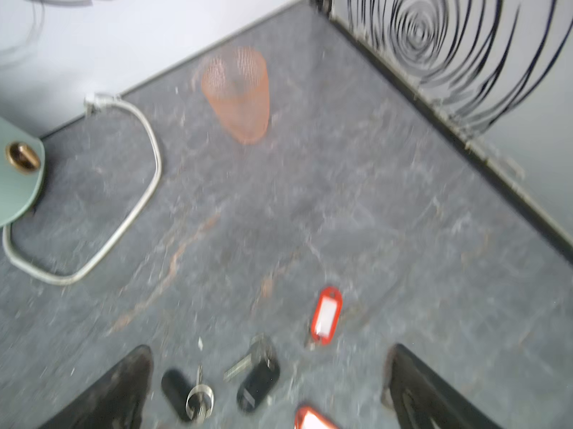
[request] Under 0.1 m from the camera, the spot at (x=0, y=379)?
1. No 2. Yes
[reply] 1. No
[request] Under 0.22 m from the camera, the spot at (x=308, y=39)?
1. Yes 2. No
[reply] 2. No
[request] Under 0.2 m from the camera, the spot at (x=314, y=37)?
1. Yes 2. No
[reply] 2. No
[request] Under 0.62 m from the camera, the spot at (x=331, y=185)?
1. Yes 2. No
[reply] 1. Yes
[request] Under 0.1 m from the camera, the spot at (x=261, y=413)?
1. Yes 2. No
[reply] 2. No
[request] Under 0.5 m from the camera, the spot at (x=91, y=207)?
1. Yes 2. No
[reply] 1. Yes
